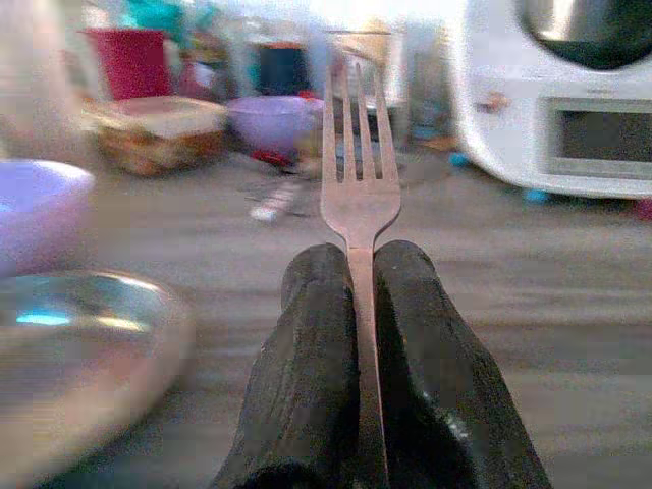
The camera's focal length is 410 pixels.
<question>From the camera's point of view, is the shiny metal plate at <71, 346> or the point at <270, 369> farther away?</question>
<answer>shiny metal plate at <71, 346></answer>
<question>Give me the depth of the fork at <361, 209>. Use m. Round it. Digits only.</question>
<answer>0.11</answer>
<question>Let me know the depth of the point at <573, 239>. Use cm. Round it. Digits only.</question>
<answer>33</answer>
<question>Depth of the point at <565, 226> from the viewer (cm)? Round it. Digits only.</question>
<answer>35</answer>
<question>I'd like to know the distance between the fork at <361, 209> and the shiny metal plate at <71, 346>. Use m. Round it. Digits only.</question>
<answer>0.18</answer>
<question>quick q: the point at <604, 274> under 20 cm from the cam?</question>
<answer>No.</answer>
